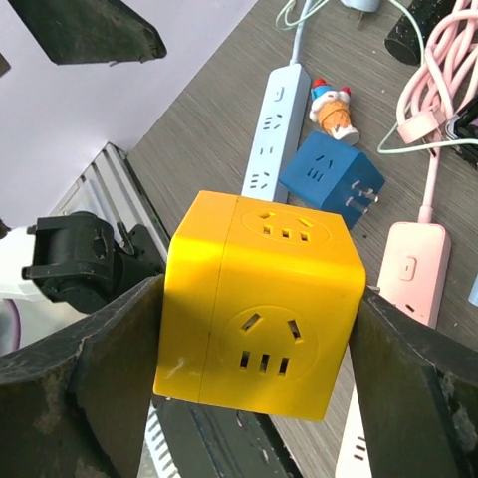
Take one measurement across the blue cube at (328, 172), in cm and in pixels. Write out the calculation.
Physical span ≈ 8.2 cm
Opposite edges: (297, 151), (371, 203)
Span in pixels = √((371 - 297)² + (203 - 151)²) = 90 px
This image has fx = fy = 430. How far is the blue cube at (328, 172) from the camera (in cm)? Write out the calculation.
Depth = focal length × physical span / span in pixels = 430 × 8.2 / 90 = 39.2 cm
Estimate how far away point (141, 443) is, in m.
0.121
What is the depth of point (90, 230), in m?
0.426
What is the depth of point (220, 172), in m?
0.532
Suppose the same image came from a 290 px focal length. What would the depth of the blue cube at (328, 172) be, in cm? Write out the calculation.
Depth = focal length × physical span / span in pixels = 290 × 8.2 / 90 = 26.4 cm
